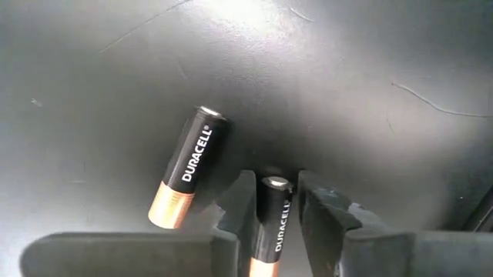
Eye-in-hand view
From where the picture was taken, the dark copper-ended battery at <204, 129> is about 0.098 m away.
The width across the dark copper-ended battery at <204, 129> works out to 0.014 m.
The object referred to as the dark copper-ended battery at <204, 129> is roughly 0.052 m long.
